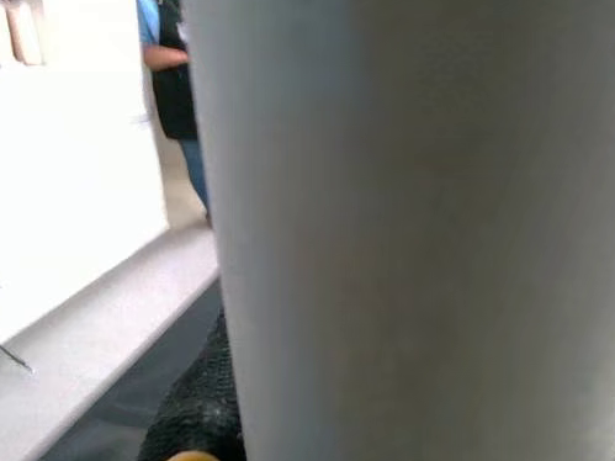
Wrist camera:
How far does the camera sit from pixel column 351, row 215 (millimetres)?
47 millimetres.
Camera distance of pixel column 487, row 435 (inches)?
2.1 inches.
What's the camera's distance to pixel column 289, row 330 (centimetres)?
5.4 centimetres.
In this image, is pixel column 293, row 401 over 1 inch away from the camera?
Yes.
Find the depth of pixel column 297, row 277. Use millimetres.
51 millimetres.
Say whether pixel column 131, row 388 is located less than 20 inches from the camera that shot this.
Yes.
